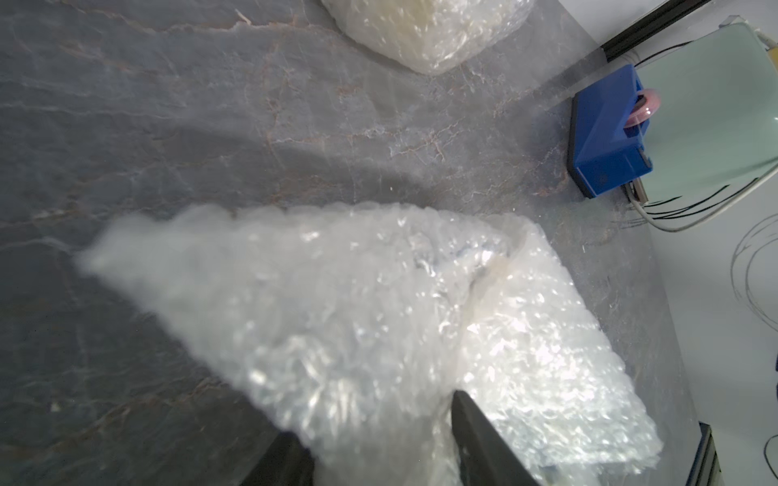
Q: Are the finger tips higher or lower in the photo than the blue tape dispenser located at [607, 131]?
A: lower
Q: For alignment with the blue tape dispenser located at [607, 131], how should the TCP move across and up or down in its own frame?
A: right 0.256 meters, up 0.056 meters
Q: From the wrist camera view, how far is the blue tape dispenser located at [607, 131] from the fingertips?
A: 0.379 meters
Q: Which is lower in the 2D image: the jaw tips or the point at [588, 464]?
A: the point at [588, 464]
